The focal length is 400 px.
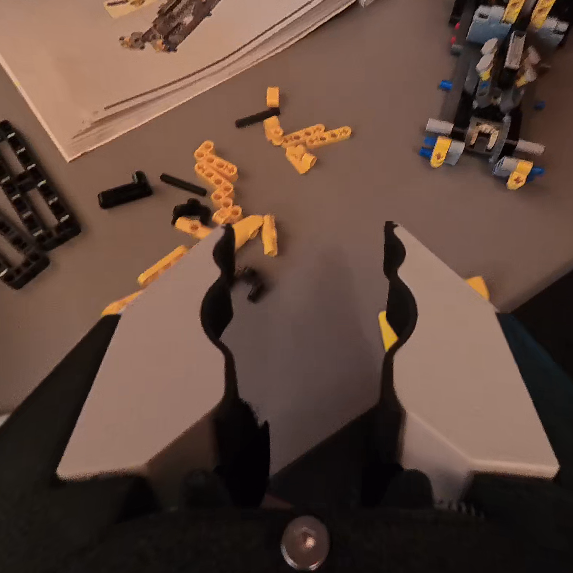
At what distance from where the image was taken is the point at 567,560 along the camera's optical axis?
51 millimetres

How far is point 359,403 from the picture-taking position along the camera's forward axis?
0.203 meters

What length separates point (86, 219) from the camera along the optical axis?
0.251 metres

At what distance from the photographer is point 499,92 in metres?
0.237

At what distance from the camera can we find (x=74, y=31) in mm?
311

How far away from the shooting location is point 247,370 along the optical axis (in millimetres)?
212

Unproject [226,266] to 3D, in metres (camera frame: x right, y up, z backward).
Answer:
(-0.017, 0.007, -0.122)

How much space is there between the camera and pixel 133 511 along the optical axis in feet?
0.201

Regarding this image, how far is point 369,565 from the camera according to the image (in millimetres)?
49

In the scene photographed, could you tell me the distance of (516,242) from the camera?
0.229 meters
